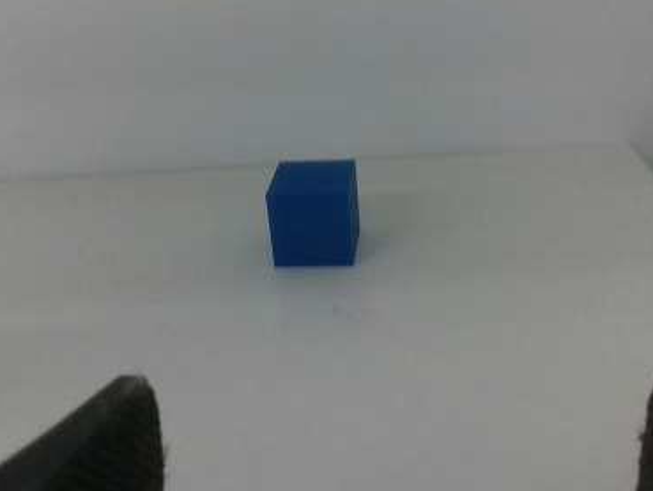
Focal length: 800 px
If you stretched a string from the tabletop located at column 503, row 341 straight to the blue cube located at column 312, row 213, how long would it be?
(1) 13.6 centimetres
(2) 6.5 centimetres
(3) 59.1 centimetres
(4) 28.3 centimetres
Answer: 1
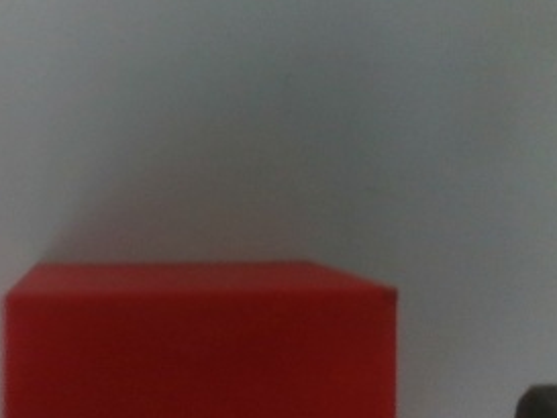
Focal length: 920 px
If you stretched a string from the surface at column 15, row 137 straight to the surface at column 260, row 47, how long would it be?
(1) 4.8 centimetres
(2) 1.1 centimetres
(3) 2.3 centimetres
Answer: 1
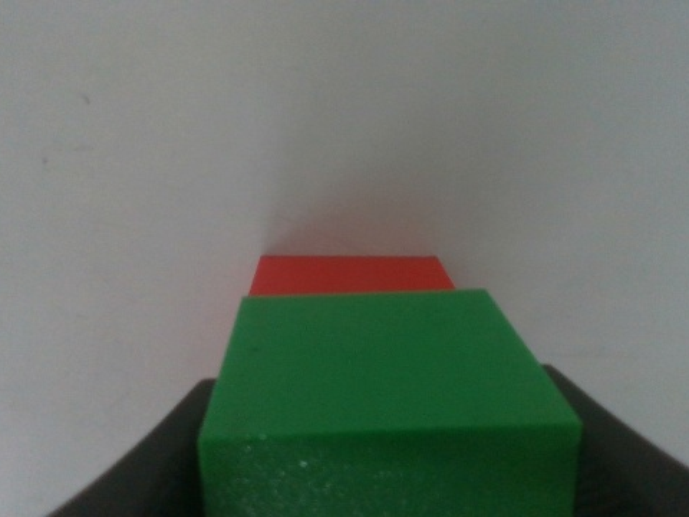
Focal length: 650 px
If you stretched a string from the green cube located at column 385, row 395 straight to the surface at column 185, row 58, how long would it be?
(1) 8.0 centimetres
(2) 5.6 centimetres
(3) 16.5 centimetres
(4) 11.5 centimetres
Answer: 4
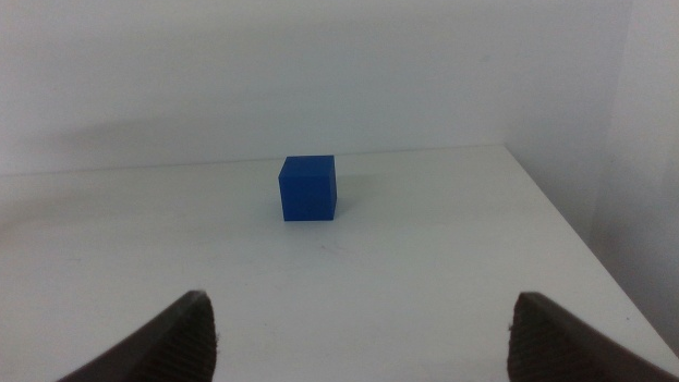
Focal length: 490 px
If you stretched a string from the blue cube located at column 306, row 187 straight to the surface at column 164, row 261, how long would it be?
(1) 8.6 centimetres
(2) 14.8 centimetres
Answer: 2
